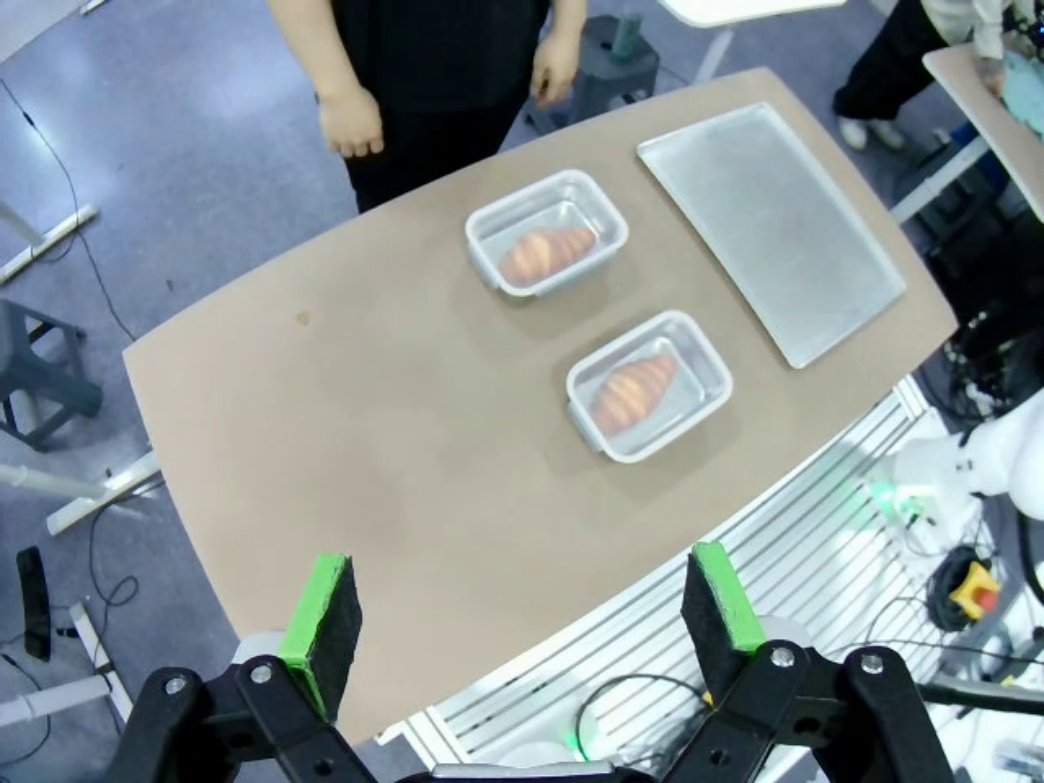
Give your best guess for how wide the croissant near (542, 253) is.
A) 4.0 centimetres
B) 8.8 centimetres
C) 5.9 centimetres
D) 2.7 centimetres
C
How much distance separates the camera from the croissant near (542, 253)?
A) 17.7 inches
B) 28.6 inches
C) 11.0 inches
B
